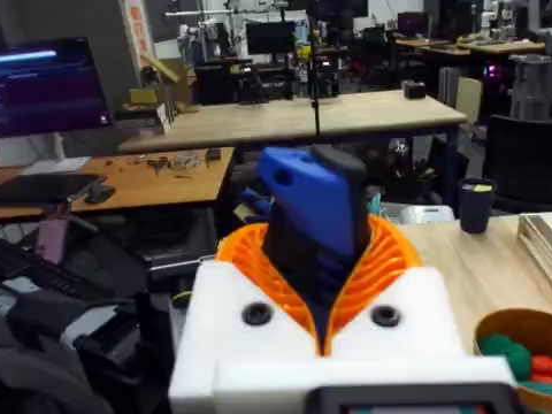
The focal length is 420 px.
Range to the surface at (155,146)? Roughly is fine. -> 2.4 m
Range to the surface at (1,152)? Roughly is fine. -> 2.2 m
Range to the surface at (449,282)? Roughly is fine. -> 0.7 m
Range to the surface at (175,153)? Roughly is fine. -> 2.1 m
